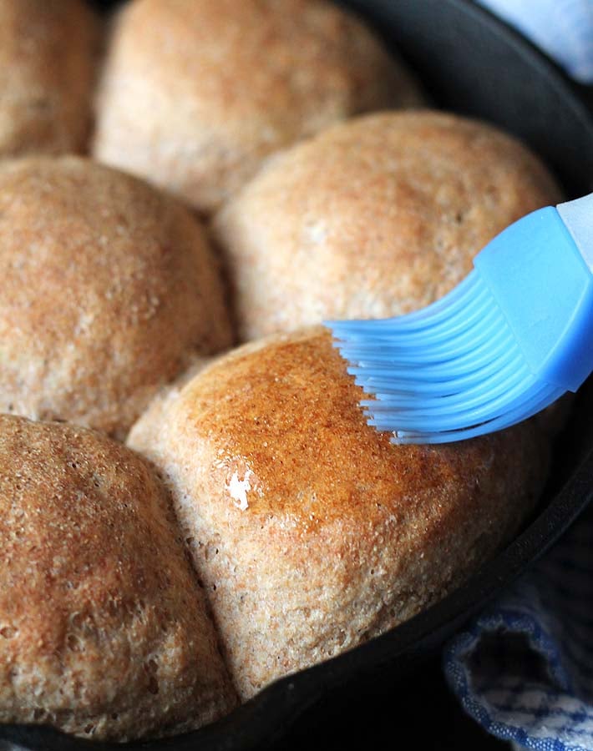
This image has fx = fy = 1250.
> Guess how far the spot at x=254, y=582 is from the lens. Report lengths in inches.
9.2 in.
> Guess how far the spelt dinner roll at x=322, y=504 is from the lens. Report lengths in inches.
9.1 in.
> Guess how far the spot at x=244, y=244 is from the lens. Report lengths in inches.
11.7 in.
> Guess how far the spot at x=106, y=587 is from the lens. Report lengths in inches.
8.7 in.
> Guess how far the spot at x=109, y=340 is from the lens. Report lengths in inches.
10.3 in.
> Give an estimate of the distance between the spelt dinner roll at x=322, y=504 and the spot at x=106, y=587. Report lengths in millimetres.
42 mm.
